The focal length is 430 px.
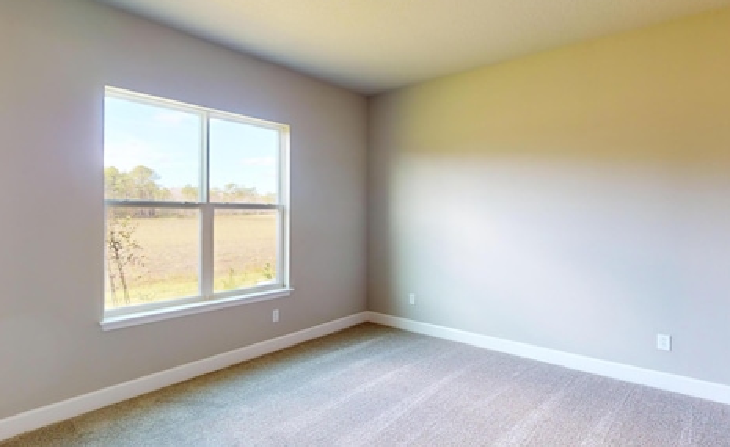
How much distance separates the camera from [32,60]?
2.46 metres

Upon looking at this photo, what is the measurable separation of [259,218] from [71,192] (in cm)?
167

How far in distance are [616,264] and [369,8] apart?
2808mm

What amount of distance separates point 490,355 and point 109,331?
10.6 ft

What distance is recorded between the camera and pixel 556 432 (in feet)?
8.99

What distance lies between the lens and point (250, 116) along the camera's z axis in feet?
12.5

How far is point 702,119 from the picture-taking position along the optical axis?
3273 mm

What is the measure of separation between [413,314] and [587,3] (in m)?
3.31

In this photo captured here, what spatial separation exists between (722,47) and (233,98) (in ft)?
12.3

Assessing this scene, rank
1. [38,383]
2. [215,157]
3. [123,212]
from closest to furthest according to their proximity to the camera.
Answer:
[38,383] < [123,212] < [215,157]

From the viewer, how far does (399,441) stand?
2558mm

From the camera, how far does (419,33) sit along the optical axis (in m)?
3.45

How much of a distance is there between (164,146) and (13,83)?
1022 millimetres

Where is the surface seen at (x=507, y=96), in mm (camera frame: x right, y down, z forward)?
(1352, -1225, 4148)

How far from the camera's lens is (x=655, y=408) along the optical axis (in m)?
3.11

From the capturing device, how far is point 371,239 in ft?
17.1

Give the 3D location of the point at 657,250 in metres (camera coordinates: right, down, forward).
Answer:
(2.23, 0.20, 3.46)

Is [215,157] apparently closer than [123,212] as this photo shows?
No

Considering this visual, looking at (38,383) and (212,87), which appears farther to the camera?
(212,87)

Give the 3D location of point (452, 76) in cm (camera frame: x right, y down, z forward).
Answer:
(91, -156, 451)

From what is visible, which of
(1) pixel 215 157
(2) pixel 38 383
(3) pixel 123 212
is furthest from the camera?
(1) pixel 215 157

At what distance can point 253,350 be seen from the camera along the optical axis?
12.7 feet

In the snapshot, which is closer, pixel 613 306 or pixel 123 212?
pixel 123 212
